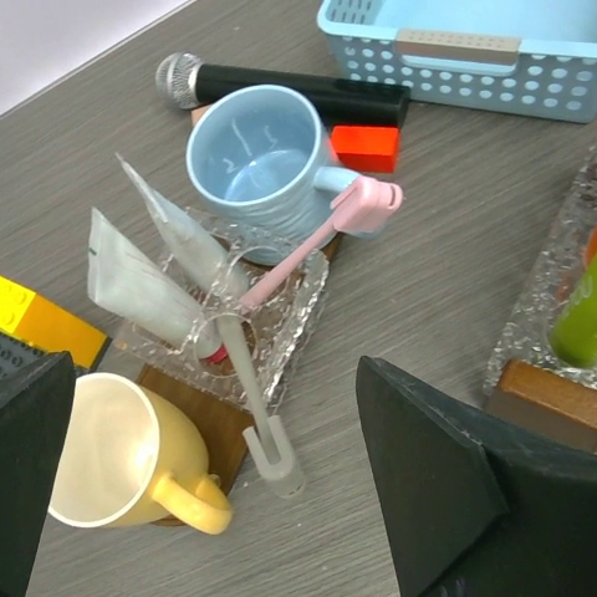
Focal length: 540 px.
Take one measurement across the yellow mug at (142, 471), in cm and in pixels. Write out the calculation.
True size ≈ 7.2 cm
Edges: (139, 524), (147, 389)
Apparent size = sqrt((147 - 139)^2 + (524 - 389)^2) = 135 px
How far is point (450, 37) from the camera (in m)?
0.357
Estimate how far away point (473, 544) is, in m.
0.081
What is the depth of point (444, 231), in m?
0.397
